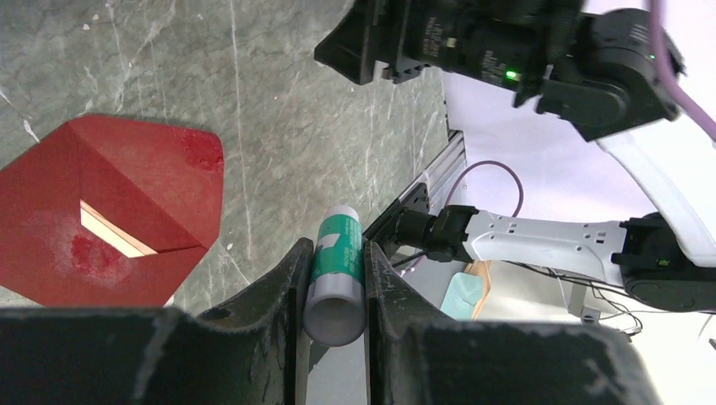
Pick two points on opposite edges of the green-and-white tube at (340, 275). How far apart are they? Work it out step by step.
Actual size ≈ 1.5 cm
Endpoints: (311, 277), (363, 274)
Size in pixels = √((363 - 311)² + (277 - 274)²) = 52 px
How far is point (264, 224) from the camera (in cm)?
42.8
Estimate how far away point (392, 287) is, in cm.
9.5
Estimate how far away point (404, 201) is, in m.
0.659
